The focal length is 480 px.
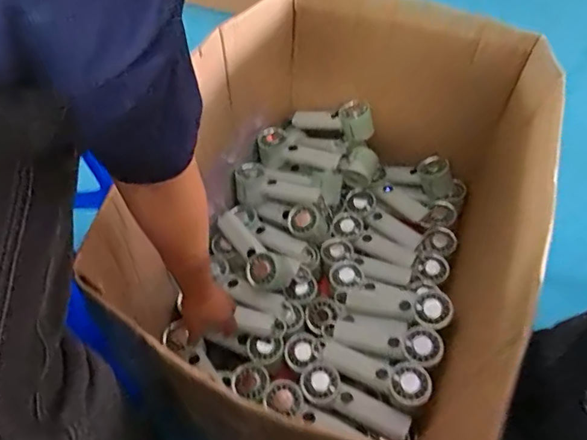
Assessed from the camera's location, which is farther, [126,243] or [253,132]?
[253,132]

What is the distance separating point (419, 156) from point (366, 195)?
0.538 ft

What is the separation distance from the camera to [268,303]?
2.852 feet

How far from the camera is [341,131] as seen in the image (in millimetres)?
1020

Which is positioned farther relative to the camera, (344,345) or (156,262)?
(344,345)

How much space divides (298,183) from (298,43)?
28.0 cm

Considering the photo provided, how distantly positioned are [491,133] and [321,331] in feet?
1.629

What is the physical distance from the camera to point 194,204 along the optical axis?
0.490 meters

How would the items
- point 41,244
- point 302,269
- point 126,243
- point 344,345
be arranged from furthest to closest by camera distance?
1. point 302,269
2. point 344,345
3. point 126,243
4. point 41,244

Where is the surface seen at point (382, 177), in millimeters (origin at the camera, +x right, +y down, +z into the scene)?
(185, -88, 1008)

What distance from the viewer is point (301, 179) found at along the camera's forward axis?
38.29 inches

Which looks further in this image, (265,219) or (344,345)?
(265,219)

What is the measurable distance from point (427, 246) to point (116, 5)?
0.820 m

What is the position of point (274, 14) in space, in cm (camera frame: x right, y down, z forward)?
(-3.6, -37.7, 87.8)

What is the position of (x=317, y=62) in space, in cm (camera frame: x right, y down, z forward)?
(5.0, -33.1, 100.9)

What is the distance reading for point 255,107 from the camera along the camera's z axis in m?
1.022

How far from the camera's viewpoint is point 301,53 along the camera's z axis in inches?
38.77

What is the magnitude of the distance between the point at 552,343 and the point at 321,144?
64.2 cm

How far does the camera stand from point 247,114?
1000 millimetres

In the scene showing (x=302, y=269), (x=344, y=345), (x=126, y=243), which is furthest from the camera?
(x=302, y=269)

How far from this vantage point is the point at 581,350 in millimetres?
409

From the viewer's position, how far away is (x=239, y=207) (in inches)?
37.87

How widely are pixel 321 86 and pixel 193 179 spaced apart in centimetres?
67.6
